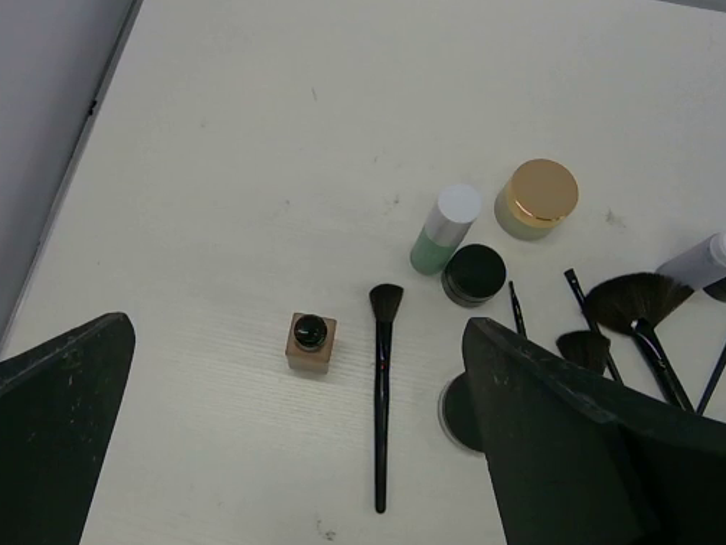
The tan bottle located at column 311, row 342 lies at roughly 36.7 centimeters from the camera.
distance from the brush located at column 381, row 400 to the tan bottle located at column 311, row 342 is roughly 10.1 centimeters
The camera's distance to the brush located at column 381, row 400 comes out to 43.9 centimeters.
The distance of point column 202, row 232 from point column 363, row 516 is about 26.1 centimeters.
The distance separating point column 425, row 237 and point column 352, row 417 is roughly 15.0 centimeters.
